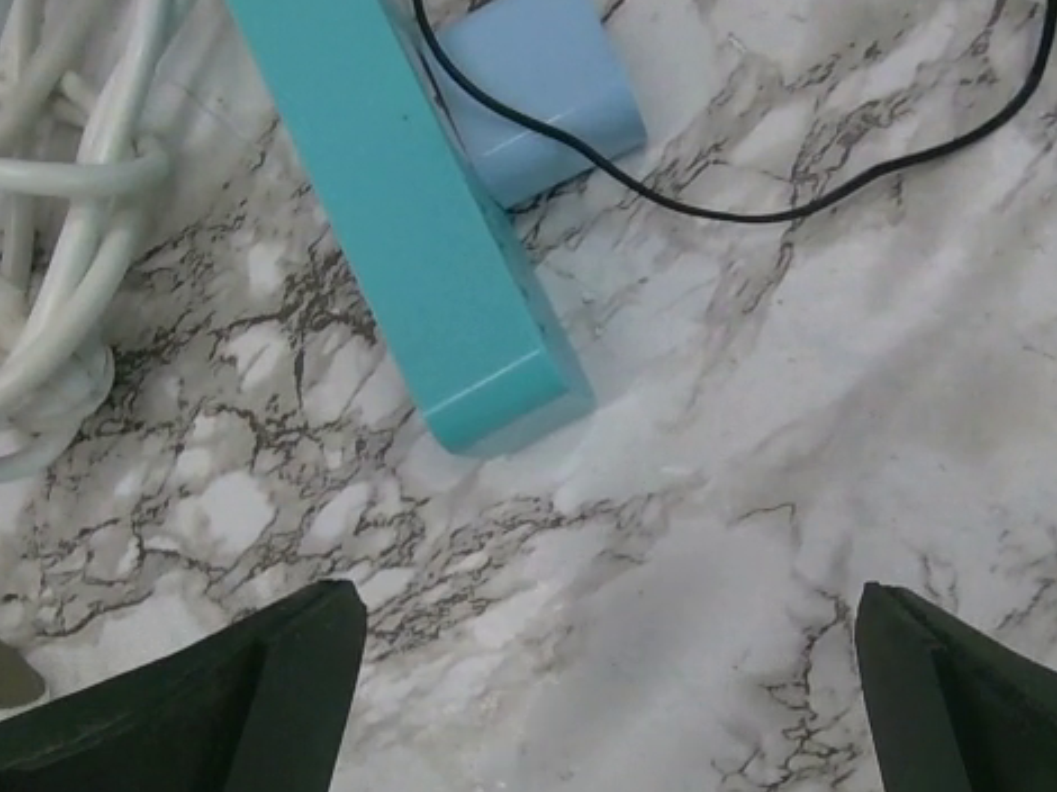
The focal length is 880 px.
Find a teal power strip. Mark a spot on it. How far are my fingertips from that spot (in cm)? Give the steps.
Where the fingertips would meet: at (606, 608), depth: about 14.9 cm
Teal power strip: at (486, 361), depth: about 18.6 cm
Ahead = object depth - fingertip depth = 18.6 - 14.9 = 3.7 cm
Right of the fingertips: about -2.7 cm
Down from the fingertips: about -4.7 cm
Straight-line distance = sqrt(ahead^2 + right^2 + down^2) = sqrt(3.7^2 + (-2.7)^2 + (-4.7)^2) = 6.6 cm
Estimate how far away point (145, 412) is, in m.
0.251
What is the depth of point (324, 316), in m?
0.243
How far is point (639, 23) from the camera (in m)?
0.230
